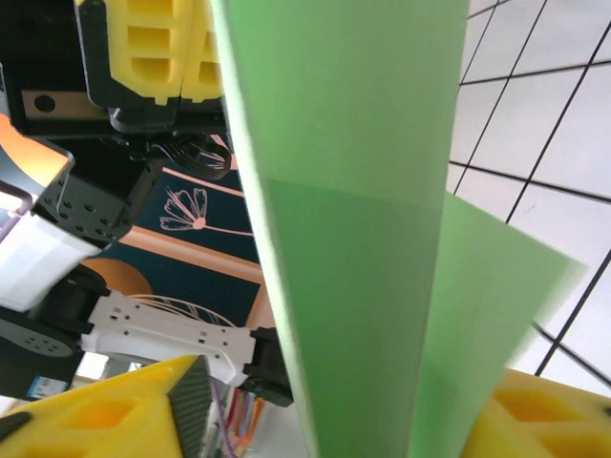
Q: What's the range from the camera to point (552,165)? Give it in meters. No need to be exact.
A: 0.31 m
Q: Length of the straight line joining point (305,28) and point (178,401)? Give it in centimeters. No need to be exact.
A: 7 cm
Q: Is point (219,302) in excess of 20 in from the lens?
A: yes
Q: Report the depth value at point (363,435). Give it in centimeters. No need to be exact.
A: 6 cm
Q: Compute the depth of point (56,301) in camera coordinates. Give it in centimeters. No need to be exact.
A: 41 cm
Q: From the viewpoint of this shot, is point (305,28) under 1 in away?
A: no
